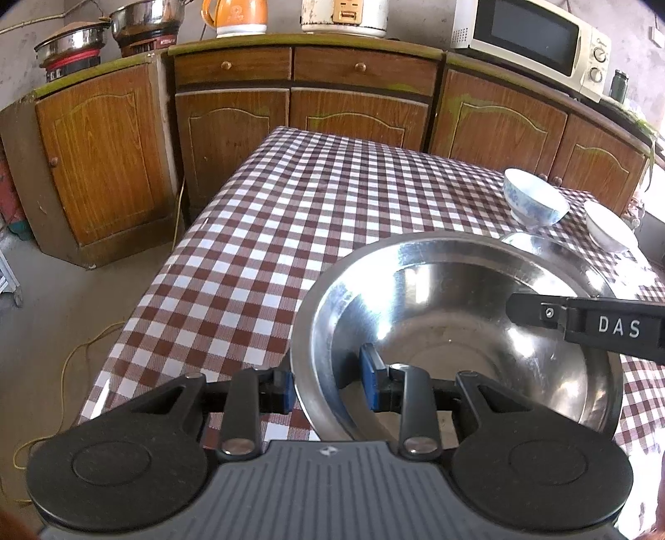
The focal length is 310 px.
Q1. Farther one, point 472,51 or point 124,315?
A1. Point 124,315

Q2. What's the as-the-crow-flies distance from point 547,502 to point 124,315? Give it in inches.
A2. About 39.3 inches

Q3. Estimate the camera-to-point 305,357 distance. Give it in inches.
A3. About 4.7 inches

